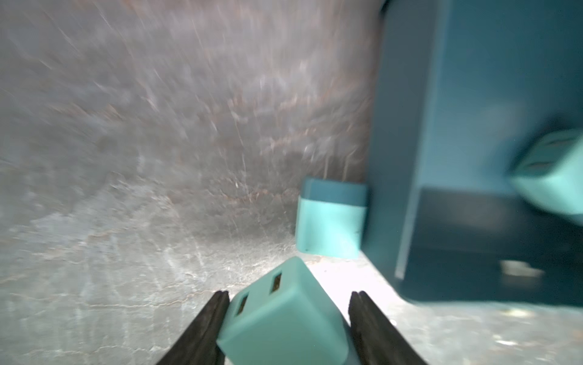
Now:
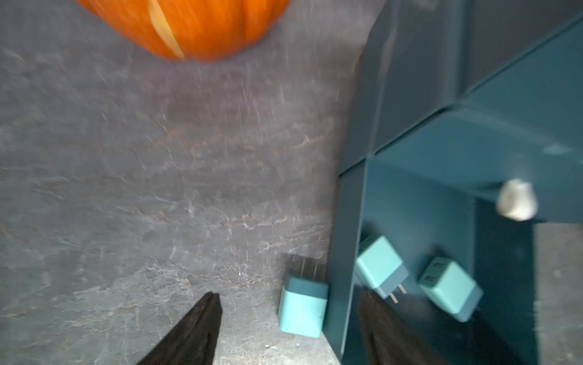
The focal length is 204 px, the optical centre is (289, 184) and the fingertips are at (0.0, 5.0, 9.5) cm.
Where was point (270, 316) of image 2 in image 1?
[285, 236]
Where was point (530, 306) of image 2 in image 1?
out of view
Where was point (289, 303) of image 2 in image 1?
[309, 217]
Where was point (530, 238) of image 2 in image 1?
out of view
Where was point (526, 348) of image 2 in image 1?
out of view
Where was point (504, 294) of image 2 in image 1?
out of view
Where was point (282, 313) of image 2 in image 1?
[301, 230]
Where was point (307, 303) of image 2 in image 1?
[336, 214]
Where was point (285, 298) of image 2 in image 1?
[304, 211]
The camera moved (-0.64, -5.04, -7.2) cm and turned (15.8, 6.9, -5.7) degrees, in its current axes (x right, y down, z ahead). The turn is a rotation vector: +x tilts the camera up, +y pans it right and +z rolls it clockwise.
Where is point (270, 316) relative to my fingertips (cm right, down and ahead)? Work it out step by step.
Match in image 1: (285, 236)
Lens distortion: small
Corrected for the turn = (285, 236) rotated by (-15.8, -6.9, 5.7) degrees = (249, 301)
Disparity in x = 249 − 270 = -21 px
Pixels from centre = 249 − 289 = -40 px
Depth = (focal length × move right − pixels from centre × move ahead) ÷ disparity = (204 × (-0.64) − (-40) × (-7.2)) ÷ (-21) = (-130.56 − 288) ÷ (-21) = -418.56 ÷ (-21) = 19.9 cm
Right of the camera ≈ -1.8 cm
Down from the camera ≈ 12.0 cm
From the fingertips = (right, down, depth) − fingertips = (-1.8, 12.0, 19.9) − (0.0, 5.0, 9.5) = (-1.8, 7.0, 10.4) cm
Between the fingers? no
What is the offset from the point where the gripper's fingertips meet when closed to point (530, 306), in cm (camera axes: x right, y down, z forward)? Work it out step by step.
Match in image 1: out of view, so can't triangulate
Estimated depth ≈ 19.4 cm
Right of the camera ≈ 23.1 cm
Down from the camera ≈ 10.8 cm
From the fingertips = (right, down, depth) − fingertips = (23.1, 10.8, 19.4) − (0.0, 5.0, 9.5) = (23.1, 5.8, 9.9) cm
Between the fingers? no
